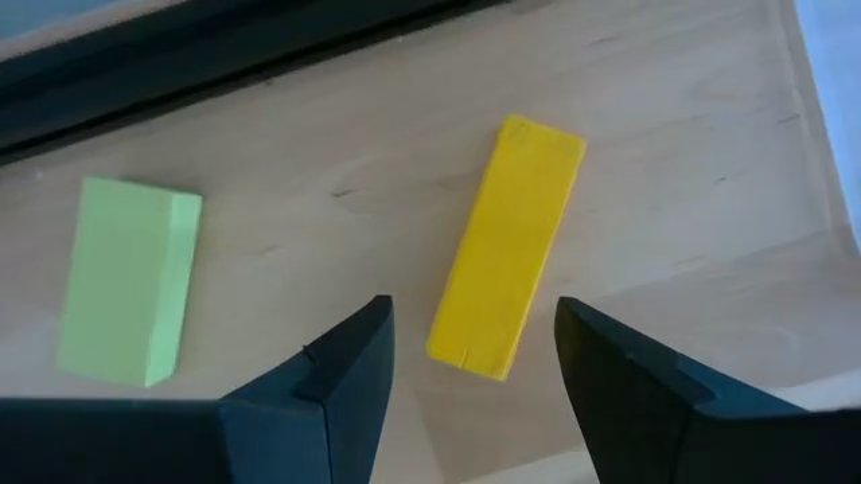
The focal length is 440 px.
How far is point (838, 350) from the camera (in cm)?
14.0
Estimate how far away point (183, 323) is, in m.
0.14
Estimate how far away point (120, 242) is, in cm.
12.7
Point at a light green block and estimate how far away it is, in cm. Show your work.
Position in the image: (128, 278)
Endpoints: (113, 382), (143, 184)
Size in pixels = √((143 − 113)² + (382 − 184)²) = 200 px
Real size ≈ 6.1 cm
Distance = focal length × real size ÷ size in pixels = 440 × 6.1 ÷ 200 = 13.4 cm
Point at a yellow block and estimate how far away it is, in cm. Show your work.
Position in the image: (507, 242)
Endpoints: (463, 368), (546, 127)
Size in pixels = √((546 − 463)² + (368 − 127)²) = 255 px
Real size ≈ 7.4 cm
Distance = focal length × real size ÷ size in pixels = 440 × 7.4 ÷ 255 = 12.8 cm
